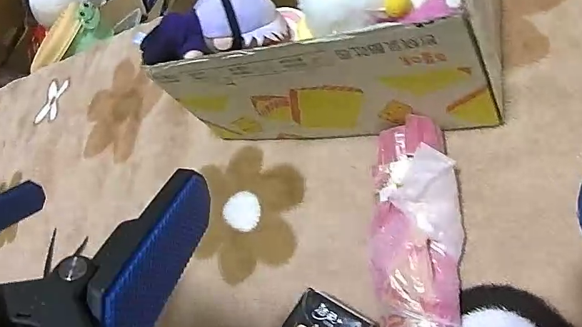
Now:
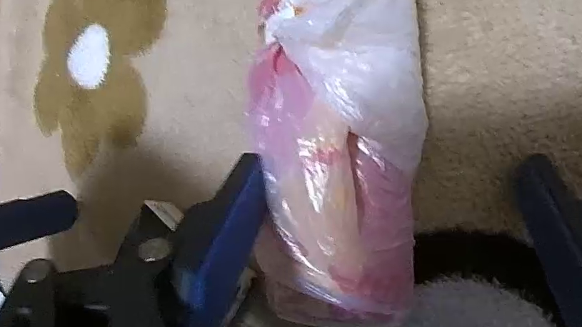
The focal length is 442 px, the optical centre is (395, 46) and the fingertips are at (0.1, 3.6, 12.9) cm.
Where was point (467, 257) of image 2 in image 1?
[488, 298]
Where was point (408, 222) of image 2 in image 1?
[457, 281]
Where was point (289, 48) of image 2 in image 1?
[396, 203]
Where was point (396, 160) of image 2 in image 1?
[450, 252]
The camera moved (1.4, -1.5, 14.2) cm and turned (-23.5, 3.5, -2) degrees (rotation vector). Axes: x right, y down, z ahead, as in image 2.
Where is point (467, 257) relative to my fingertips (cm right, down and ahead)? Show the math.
Same point in image 1: (488, 298)
Lens distortion: too large to triangulate
Depth ~ 11.3 cm
Right of the camera ~ 2.0 cm
Down from the camera ~ 5.9 cm
Offset = (right, down, depth) - fingertips = (2.0, 5.9, 11.3) - (0.1, 3.6, 12.9) = (1.9, 2.3, -1.6) cm
Would the fingertips close on that exact spot? maybe
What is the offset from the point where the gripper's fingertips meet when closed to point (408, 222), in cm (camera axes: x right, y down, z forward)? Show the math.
Same point in image 1: (457, 281)
Lens distortion: too large to triangulate
Depth ~ 11.3 cm
Right of the camera ~ 0.4 cm
Down from the camera ~ 4.8 cm
Offset = (right, down, depth) - fingertips = (0.4, 4.8, 11.3) - (0.1, 3.6, 12.9) = (0.3, 1.2, -1.6) cm
Would the fingertips close on that exact spot? yes
